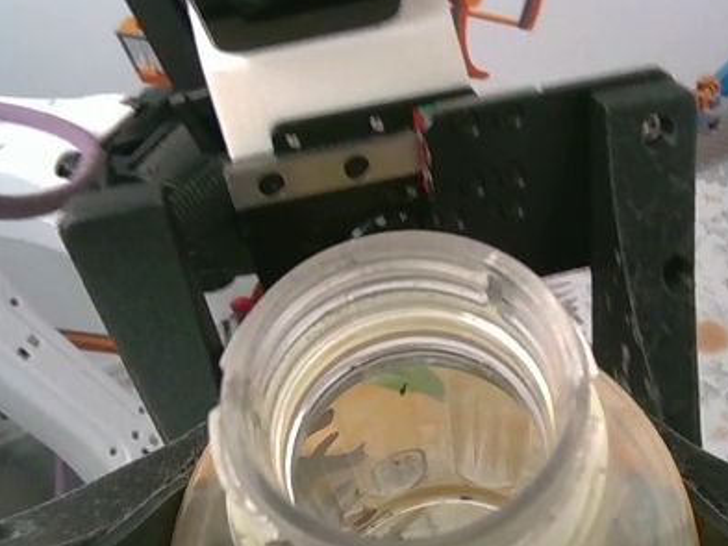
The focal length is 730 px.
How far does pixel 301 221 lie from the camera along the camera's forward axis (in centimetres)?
17.5

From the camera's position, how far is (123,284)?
0.157 metres

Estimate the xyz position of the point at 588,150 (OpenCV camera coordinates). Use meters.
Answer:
(0.051, -0.028, 0.164)

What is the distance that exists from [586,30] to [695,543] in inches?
30.56

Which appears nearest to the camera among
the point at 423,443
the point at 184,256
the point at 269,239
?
the point at 423,443

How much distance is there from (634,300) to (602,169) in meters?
0.031

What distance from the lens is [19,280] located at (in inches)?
31.21

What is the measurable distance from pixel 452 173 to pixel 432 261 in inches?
2.61

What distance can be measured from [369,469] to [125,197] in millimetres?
78

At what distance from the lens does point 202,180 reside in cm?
17.2

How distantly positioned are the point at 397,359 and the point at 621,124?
7.8 centimetres

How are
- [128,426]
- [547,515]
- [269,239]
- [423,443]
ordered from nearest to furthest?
[547,515], [423,443], [269,239], [128,426]

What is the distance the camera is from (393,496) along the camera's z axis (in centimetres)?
11.7

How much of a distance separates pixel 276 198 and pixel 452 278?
80 mm

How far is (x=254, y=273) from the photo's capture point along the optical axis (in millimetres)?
181

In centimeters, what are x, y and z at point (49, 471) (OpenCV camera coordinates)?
(-32.4, 20.6, 78.2)

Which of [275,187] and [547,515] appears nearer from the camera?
[547,515]

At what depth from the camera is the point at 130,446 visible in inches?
20.89

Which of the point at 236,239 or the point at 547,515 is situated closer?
the point at 547,515

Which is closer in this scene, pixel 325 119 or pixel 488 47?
pixel 325 119

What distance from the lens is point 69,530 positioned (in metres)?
0.077

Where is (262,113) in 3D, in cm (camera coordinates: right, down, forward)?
(-2.3, -3.7, 17.4)

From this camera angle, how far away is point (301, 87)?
0.171m
